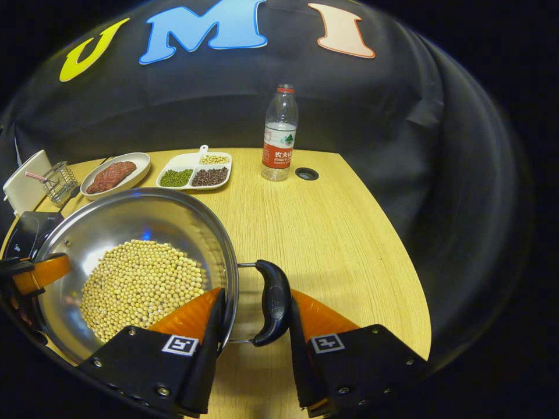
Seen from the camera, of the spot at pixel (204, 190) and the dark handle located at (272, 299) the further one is the spot at pixel (204, 190).
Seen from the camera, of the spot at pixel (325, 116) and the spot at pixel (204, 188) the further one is the spot at pixel (325, 116).
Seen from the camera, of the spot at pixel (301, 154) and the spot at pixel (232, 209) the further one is the spot at pixel (301, 154).
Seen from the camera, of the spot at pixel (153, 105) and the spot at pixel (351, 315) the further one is the spot at pixel (153, 105).
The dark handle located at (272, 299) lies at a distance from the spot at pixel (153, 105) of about 0.569 m.
